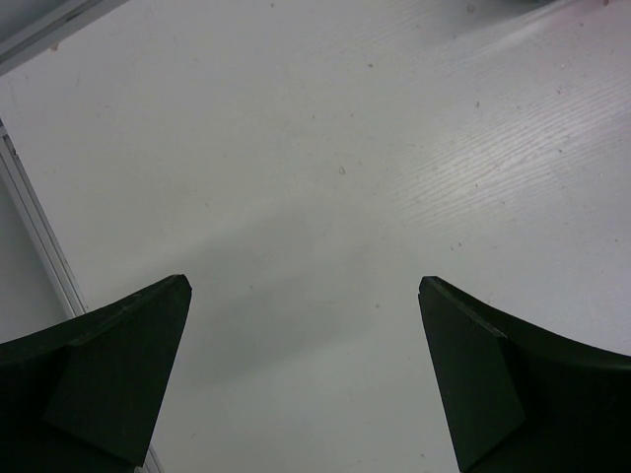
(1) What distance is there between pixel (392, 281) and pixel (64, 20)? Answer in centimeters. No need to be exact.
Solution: 43 centimeters
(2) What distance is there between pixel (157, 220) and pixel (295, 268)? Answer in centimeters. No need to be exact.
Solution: 15 centimeters
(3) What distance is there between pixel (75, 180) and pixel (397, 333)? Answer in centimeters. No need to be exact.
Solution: 36 centimeters
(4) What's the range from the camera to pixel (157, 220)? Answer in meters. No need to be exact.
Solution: 0.39 meters
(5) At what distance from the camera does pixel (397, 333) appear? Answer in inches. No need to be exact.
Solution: 14 inches
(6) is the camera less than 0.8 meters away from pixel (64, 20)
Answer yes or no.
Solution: yes
